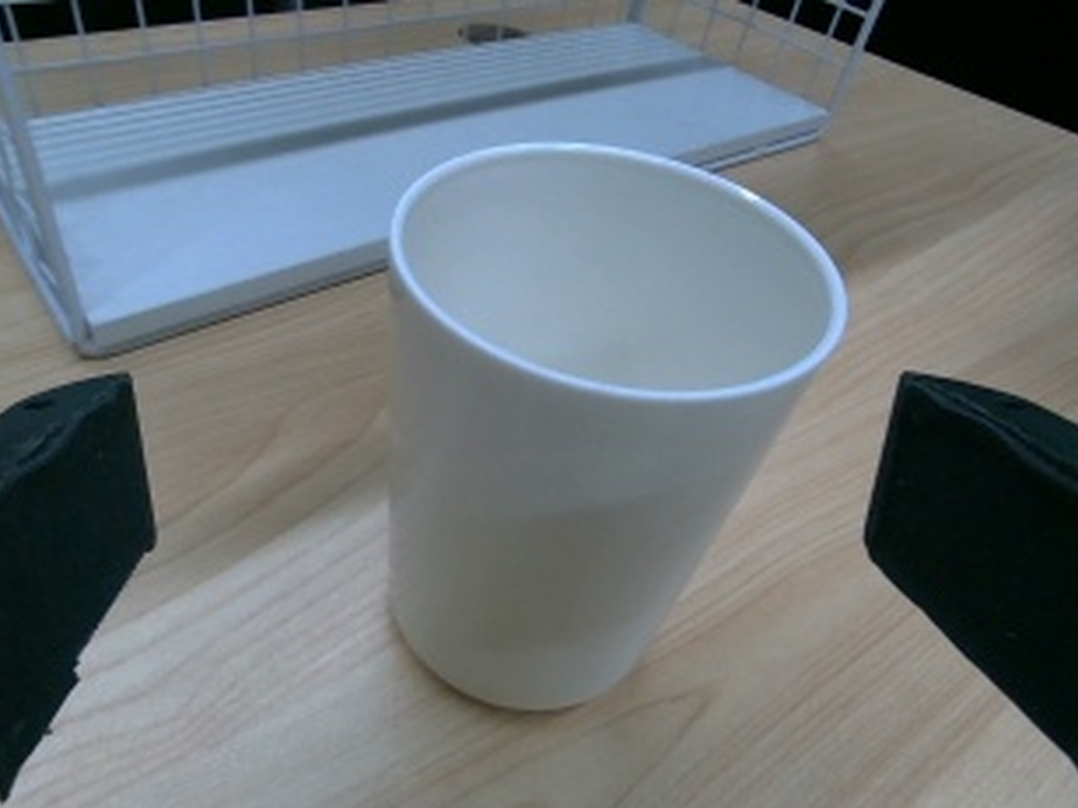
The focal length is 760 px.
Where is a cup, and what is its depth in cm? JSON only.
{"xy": [589, 435], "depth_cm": 10.3}
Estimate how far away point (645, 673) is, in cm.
18.3
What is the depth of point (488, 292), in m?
0.162
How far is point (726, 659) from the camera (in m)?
0.187
